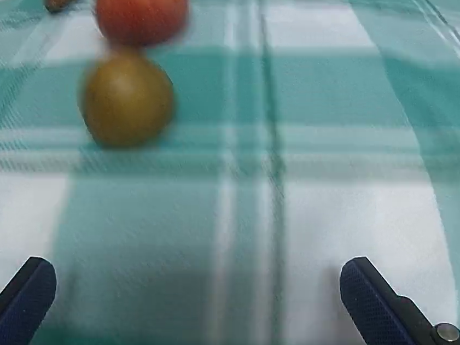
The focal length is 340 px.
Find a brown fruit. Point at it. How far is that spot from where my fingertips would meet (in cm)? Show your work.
Where the fingertips would meet: at (198, 255), depth: about 12.9 cm
Brown fruit: at (128, 104), depth: about 14.6 cm
Forward = object depth - fingertip depth = 14.6 - 12.9 = 1.7 cm
Right of the fingertips: about -3.1 cm
Down from the fingertips: about -6.2 cm
Straight-line distance = sqrt(forward^2 + right^2 + down^2) = sqrt(1.7^2 + (-3.1)^2 + (-6.2)^2) = 7.1 cm
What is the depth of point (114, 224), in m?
0.145
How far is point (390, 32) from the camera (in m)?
0.215
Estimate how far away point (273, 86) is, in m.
0.187
